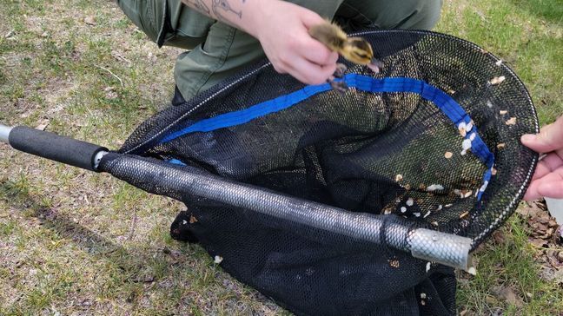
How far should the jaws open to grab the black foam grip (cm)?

3.6 cm

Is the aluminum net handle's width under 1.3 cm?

no

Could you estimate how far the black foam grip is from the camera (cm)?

112.3 cm

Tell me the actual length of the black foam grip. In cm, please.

14.0 cm

